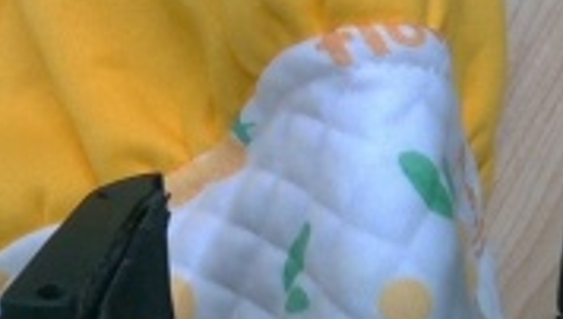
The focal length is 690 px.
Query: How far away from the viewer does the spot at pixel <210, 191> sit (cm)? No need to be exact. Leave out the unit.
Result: 13
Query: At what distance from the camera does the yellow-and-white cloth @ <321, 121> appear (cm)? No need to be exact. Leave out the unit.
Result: 11
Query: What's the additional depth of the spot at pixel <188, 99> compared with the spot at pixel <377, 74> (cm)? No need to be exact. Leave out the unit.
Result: 4
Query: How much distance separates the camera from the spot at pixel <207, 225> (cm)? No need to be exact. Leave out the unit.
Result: 13
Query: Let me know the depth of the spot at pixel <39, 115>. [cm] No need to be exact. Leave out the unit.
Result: 16
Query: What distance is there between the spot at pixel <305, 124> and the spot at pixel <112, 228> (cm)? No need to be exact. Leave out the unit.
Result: 4
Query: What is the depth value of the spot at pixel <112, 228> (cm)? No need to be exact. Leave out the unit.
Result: 8
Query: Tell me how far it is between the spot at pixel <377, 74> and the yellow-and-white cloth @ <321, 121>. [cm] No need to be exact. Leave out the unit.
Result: 1
